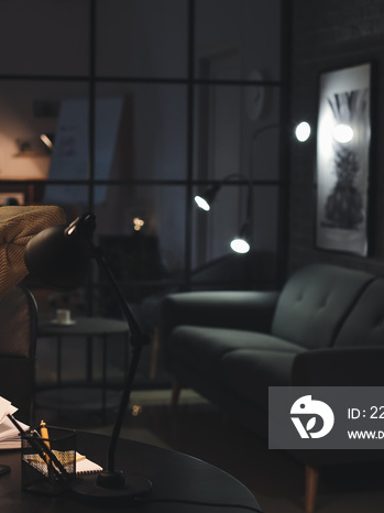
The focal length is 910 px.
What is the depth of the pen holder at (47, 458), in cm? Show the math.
Opposite edges: (38, 427), (38, 493)
Physical span ≈ 11.4 cm
Span in the image = 493 - 427 = 66 px
Distance from the camera = focal length · physical span / span in the image = 910 · 11.4 / 66 = 157.2 cm
